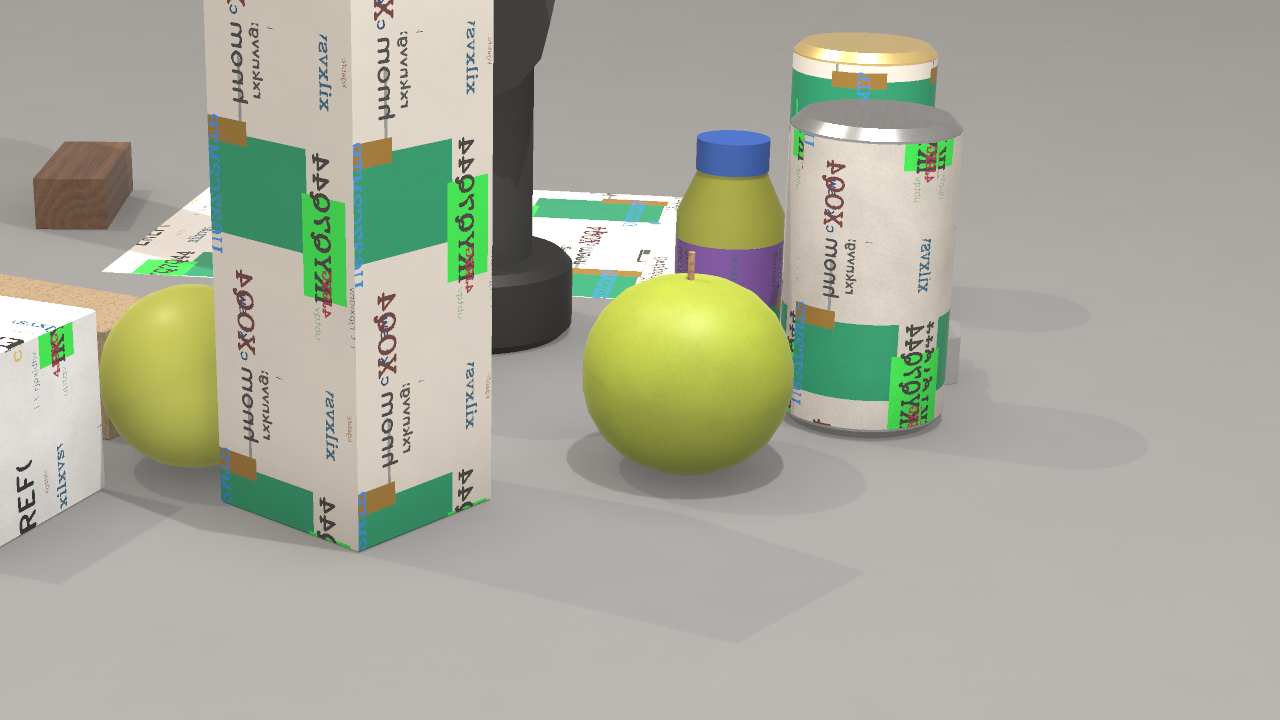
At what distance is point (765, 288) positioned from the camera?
87.7cm

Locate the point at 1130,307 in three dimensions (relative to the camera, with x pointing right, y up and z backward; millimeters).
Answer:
(233, 25, -1019)

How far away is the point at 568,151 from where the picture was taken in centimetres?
131.3

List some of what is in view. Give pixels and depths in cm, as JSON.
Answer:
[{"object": "block", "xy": [83, 185], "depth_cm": 109.8}]

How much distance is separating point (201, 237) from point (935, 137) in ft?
1.461

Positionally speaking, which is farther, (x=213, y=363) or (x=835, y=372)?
(x=835, y=372)

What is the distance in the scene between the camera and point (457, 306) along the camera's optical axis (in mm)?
726

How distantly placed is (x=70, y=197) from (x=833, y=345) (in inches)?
18.31

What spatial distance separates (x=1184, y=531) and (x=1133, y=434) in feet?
0.329

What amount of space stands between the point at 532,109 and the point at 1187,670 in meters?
0.406

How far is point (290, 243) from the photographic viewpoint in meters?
0.700

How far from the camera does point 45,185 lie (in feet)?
3.596

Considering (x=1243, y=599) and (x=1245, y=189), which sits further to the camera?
(x=1245, y=189)

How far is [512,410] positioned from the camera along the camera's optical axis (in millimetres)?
854

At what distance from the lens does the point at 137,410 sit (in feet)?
2.466

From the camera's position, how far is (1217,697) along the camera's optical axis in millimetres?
629

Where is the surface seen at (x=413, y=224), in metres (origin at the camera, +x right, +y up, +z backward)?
(-0.074, 0.044, -0.700)

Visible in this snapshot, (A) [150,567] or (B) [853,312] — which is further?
(B) [853,312]
